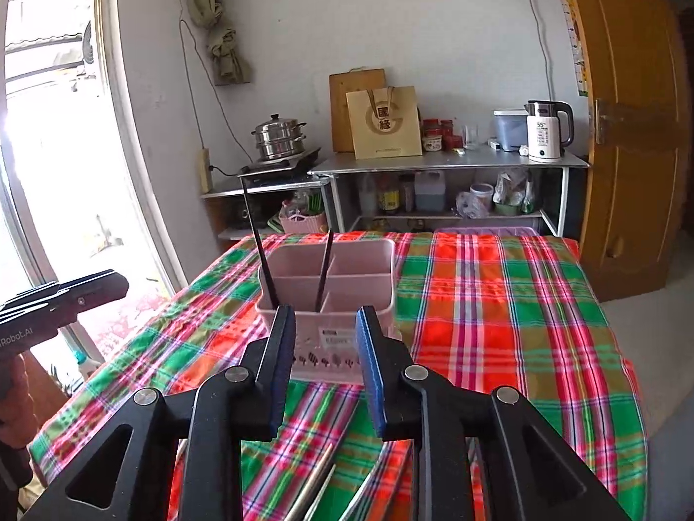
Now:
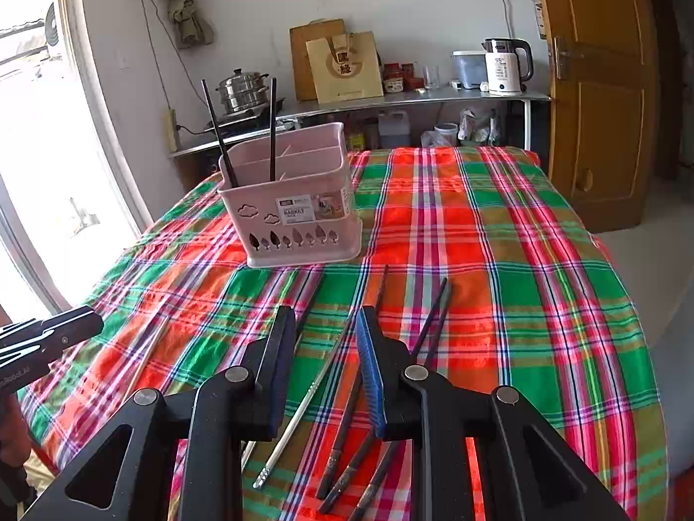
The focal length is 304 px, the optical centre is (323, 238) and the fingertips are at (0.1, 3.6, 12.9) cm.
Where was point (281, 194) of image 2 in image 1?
[325, 324]
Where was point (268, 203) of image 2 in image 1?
[310, 330]
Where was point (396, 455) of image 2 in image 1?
out of view
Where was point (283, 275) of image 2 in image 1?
[318, 393]
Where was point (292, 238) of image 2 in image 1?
[331, 360]
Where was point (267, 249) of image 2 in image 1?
[303, 365]
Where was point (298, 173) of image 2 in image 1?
[344, 300]
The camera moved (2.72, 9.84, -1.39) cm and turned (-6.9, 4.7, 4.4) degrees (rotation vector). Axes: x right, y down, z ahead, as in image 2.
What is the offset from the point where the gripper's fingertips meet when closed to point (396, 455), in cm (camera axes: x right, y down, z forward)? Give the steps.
In image 1: out of view, so can't triangulate
Estimated depth ~ 16.2 cm
Right of the camera ~ 4.9 cm
Down from the camera ~ 14.5 cm
Offset = (right, down, depth) - fingertips = (4.9, 14.5, 16.2) - (0.1, 3.6, 12.9) = (4.8, 10.9, 3.3) cm
Between the fingers? no
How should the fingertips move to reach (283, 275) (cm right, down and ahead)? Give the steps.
In image 1: (318, 393)
Lens distortion: too large to triangulate
Estimated depth ~ 35.4 cm
Right of the camera = (x - centre x) * depth / focal length = (283 - 323) * 35.4 / 304 = -4.7 cm
Down from the camera = (y - centre y) * depth / focal length = (275 - 238) * 35.4 / 304 = 4.3 cm
Offset = (right, down, depth) - fingertips = (-4.7, 4.3, 35.4) - (0.1, 3.6, 12.9) = (-4.8, 0.7, 22.5) cm
Between the fingers? no
